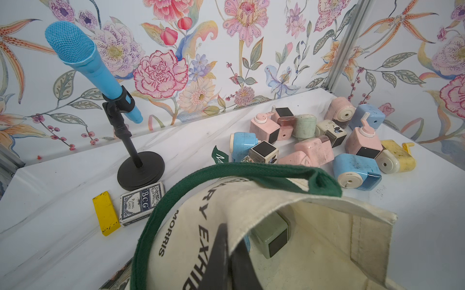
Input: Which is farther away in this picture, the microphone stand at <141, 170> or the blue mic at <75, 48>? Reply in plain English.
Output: Comparing how far the microphone stand at <141, 170> and the blue mic at <75, 48> are from the camera, the farther is the microphone stand.
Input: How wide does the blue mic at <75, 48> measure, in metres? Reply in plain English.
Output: In reality, the blue mic at <75, 48> is 0.040 m wide.
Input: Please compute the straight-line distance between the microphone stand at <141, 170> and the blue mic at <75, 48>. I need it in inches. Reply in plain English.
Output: Measured point to point, the microphone stand at <141, 170> and the blue mic at <75, 48> are 10.4 in apart.
